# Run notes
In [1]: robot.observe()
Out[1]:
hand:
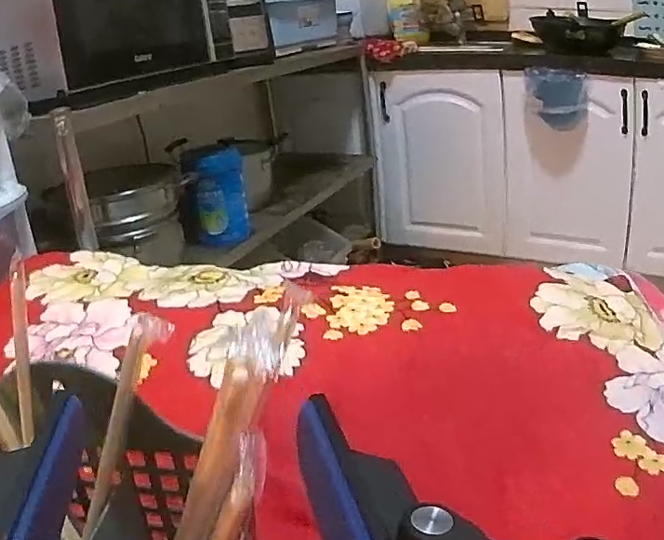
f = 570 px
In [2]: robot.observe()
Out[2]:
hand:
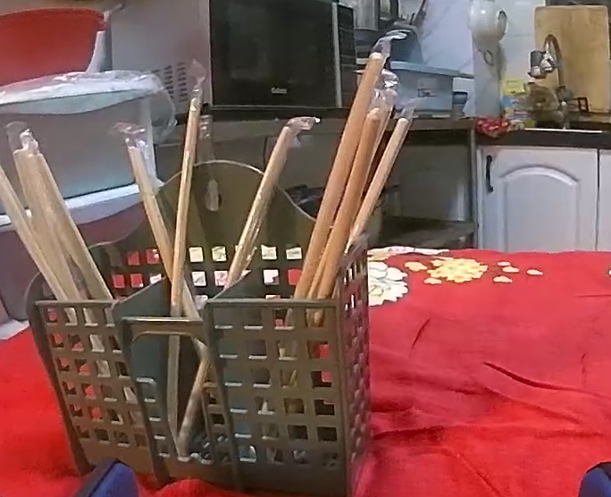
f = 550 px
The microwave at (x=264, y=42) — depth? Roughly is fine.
103 centimeters
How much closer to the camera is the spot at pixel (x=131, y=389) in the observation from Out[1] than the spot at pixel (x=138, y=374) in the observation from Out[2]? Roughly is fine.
4 centimeters
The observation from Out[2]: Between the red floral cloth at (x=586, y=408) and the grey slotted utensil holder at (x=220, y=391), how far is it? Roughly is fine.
21 centimeters
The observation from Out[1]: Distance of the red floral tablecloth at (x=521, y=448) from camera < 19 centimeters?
no
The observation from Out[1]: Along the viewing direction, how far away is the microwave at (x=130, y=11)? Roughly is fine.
86 centimeters
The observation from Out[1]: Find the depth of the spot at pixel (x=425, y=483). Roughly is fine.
35 centimeters
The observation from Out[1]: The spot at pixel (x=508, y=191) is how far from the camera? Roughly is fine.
171 centimeters
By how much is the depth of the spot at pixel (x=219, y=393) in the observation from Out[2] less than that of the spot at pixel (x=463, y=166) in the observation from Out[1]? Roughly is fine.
149 centimeters
